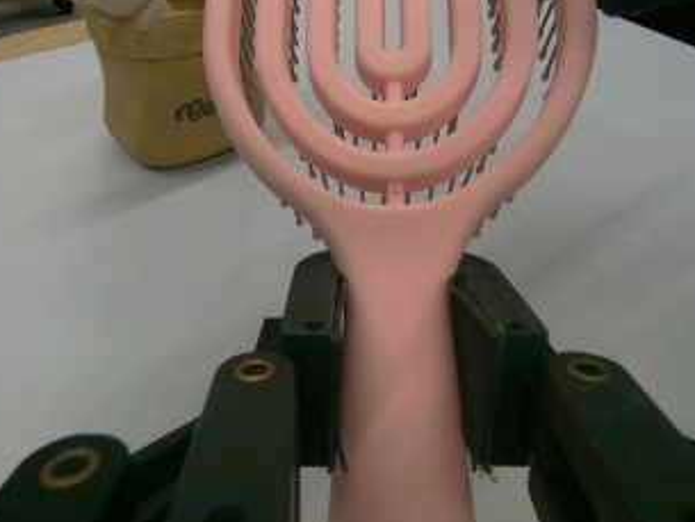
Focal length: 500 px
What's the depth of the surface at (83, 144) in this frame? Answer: I'd say 274 millimeters.
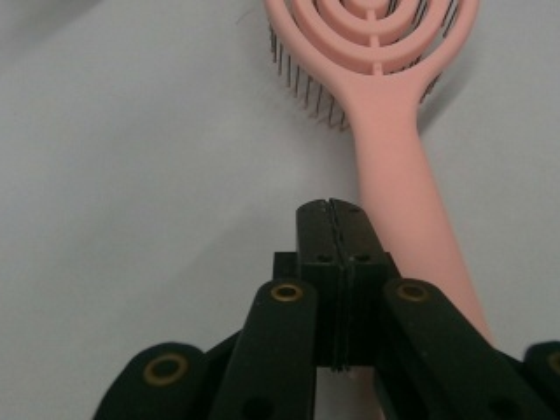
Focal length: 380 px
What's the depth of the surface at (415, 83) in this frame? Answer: I'd say 118 millimeters.
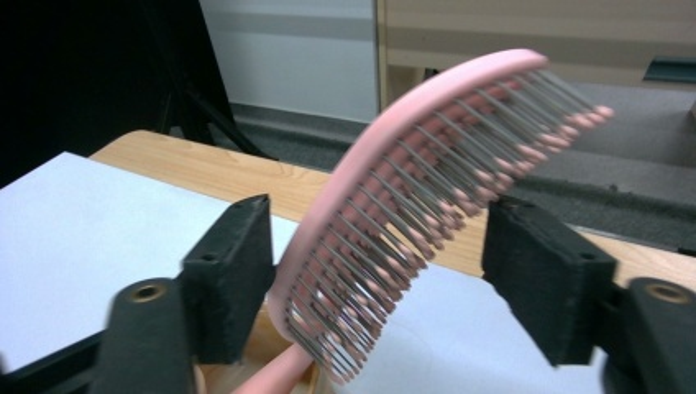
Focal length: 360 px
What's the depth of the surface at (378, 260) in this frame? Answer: I'd say 94 millimeters.
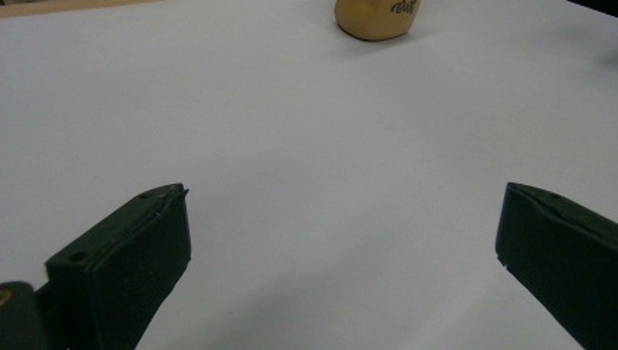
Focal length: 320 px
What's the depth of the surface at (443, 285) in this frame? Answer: I'd say 146 millimeters.
